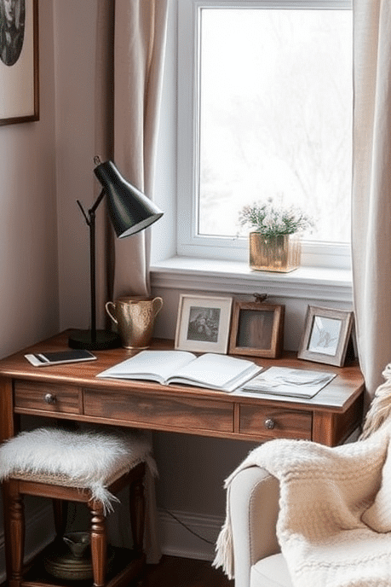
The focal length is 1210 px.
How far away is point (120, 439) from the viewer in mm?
3396

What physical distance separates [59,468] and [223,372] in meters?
0.52

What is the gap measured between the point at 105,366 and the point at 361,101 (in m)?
1.01

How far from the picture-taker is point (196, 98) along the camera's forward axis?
3796 mm

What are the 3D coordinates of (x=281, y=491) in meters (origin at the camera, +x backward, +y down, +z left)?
(-2.60, 0.43, -0.19)

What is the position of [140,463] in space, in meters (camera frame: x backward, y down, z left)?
(-3.50, 0.50, 0.16)

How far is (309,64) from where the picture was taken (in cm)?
366

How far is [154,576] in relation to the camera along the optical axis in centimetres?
365

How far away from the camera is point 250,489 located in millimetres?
2607

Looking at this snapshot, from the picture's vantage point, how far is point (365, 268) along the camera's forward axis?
3315 mm

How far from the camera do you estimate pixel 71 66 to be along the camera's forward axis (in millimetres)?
3789

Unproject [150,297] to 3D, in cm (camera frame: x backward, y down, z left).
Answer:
(-374, 1, 14)

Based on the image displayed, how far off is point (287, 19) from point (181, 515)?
1.56 metres

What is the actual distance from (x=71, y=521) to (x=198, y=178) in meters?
1.16

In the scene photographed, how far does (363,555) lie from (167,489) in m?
1.40

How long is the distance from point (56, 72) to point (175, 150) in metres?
0.44

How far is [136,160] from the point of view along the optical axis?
3.55m

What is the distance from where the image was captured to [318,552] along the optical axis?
2523 mm
